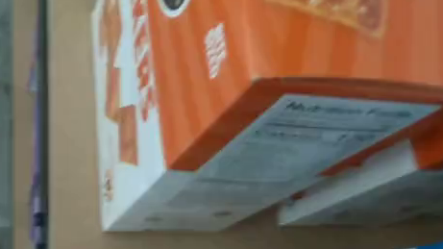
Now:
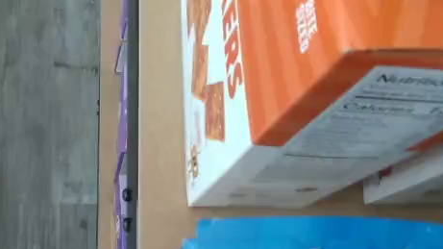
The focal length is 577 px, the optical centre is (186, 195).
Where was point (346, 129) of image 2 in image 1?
[258, 155]
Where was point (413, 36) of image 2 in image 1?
[320, 65]
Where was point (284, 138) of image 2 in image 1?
[198, 164]
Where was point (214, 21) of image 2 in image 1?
[126, 44]
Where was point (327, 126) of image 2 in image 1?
[240, 152]
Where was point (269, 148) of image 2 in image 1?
[183, 173]
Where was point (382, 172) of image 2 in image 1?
[295, 196]
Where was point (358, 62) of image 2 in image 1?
[267, 90]
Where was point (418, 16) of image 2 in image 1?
[324, 46]
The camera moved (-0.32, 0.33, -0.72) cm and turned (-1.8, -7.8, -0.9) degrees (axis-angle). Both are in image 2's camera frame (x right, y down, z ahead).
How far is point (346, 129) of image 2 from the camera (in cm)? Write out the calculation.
Same point in image 1: (258, 155)
Lens distortion: small
Without the rotation = (258, 155) rotated by (1.8, 7.8, 0.9) degrees = (341, 137)
Parallax in y = 137 − 129 = 8 px, too small to triangulate
Estimated depth ≈ 19.8 cm
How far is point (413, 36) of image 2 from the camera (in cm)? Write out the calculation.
Same point in image 1: (320, 65)
Lens distortion: small
Without the rotation = (320, 65) rotated by (1.8, 7.8, 0.9) degrees = (410, 43)
Parallax in y = 43 − 36 = 7 px, too small to triangulate
Estimated depth ≈ 14.2 cm
